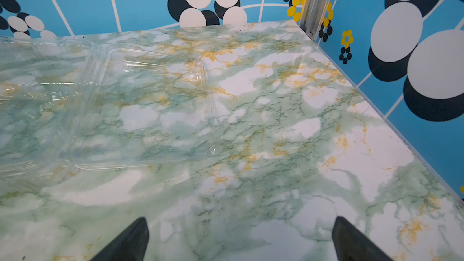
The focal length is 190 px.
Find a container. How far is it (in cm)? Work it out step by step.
Position in the image: (146, 119)
Edges: (82, 109), (212, 97)
Span in pixels = √((212 - 82)² + (109 - 97)²) = 131 px
Real span ≈ 16.6 cm
Distance = focal length × real span / span in pixels = 190 × 16.6 / 131 = 24.1 cm
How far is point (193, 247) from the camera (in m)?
0.151
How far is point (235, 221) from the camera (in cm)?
16.5
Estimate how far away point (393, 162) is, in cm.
21.0
